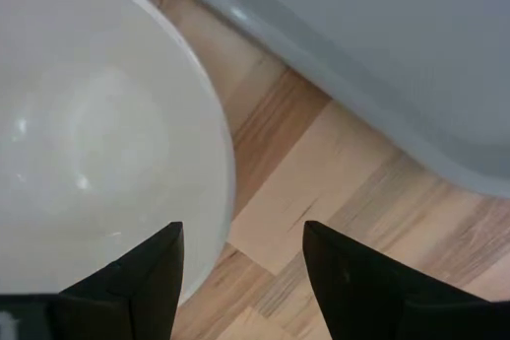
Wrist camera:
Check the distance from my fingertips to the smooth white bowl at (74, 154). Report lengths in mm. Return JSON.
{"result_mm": 143}

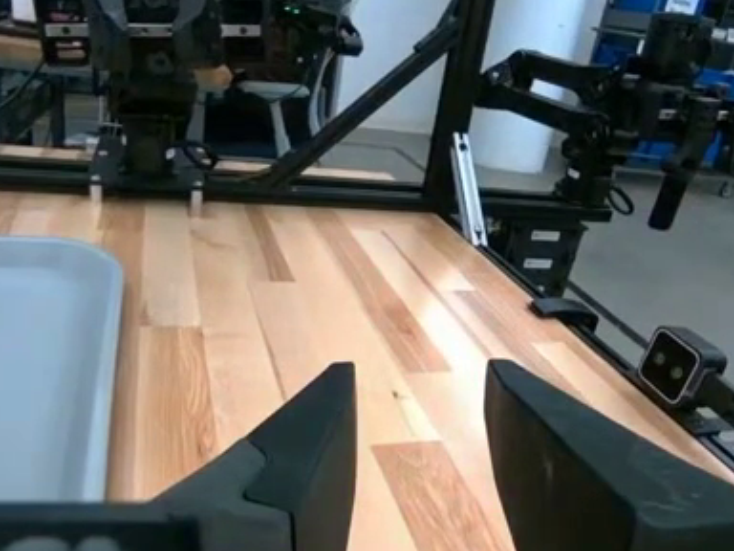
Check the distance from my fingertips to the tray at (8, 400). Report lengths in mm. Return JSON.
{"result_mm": 329}

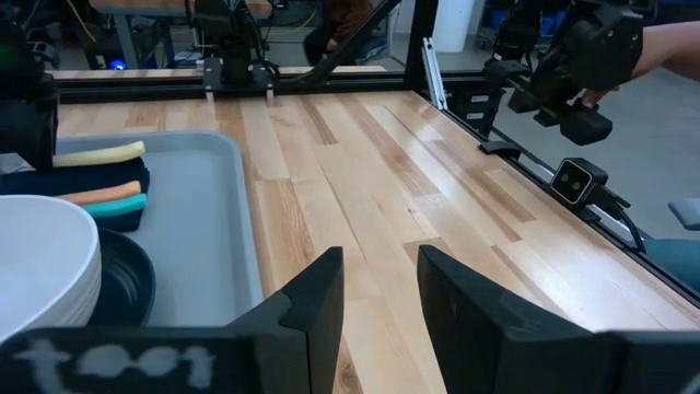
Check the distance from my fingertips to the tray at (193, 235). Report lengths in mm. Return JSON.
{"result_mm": 294}

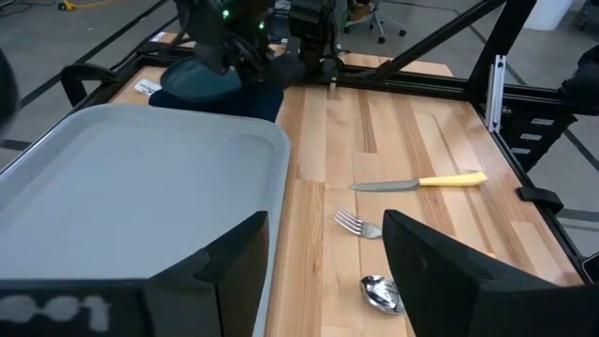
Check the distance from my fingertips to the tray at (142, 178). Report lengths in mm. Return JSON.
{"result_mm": 392}

